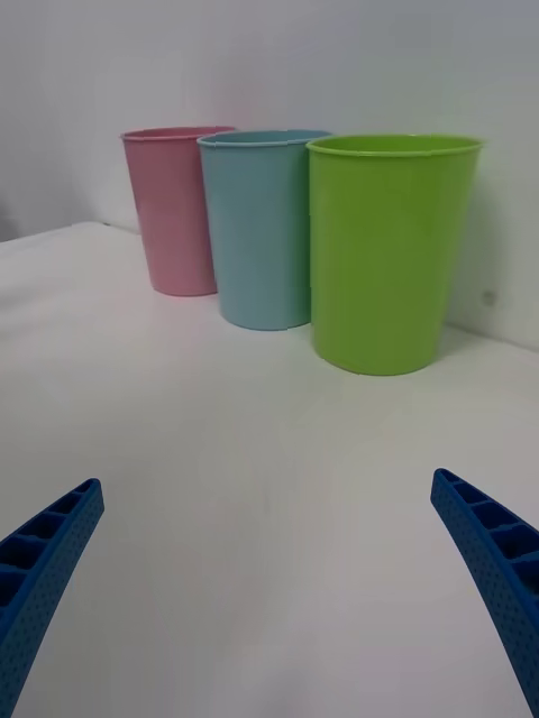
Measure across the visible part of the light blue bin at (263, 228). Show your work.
Actual size: about 26.6 cm
Opposite edges: (263, 131), (263, 330)
Size in pixels = 330 - 131 = 199 px
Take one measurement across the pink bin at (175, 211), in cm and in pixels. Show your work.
Actual size: about 26.3 cm
Opposite edges: (177, 128), (182, 296)
Size in pixels = sqrt((182 - 177)^2 + (296 - 128)^2) = 168 px
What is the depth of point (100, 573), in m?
0.291
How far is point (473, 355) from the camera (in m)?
0.508
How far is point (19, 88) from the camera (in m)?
1.062
